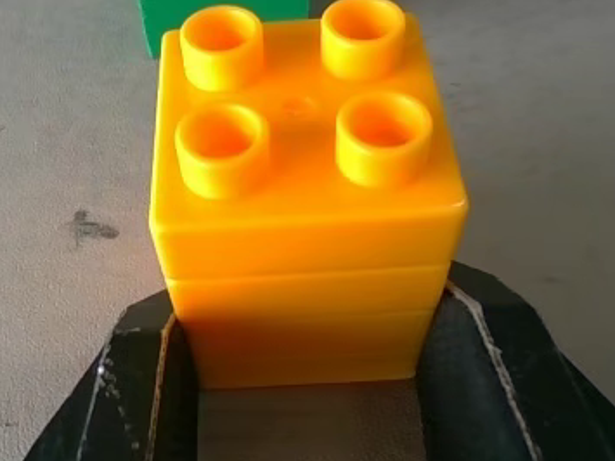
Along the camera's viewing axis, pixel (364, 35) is 8.6 centimetres out.
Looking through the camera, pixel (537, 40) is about 14.0 centimetres away.
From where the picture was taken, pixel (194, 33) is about 8.2 centimetres away.
